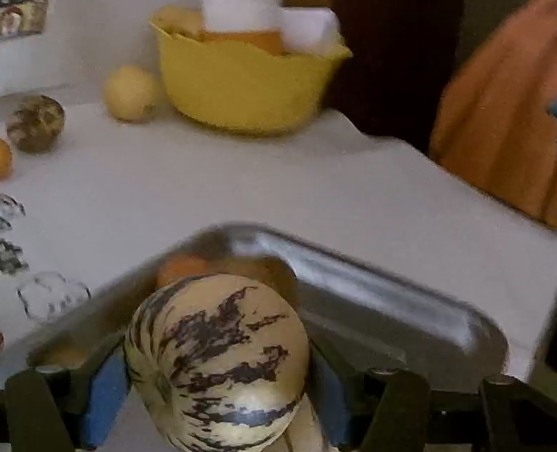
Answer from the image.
Depth to the point at (415, 363), please.
=> 28.1 centimetres
is the point at (374, 238) behind the point at (543, 122) depth-wise
=> nope
Distance, the point at (543, 122) to the point at (430, 228)?
=> 36.9 centimetres
Work out how far the point at (430, 228) is from the camera's viewpoint.
=> 44.0 centimetres
Roughly how far is the point at (343, 205) from the point at (60, 62) in the actual scene?
=> 31.1 centimetres
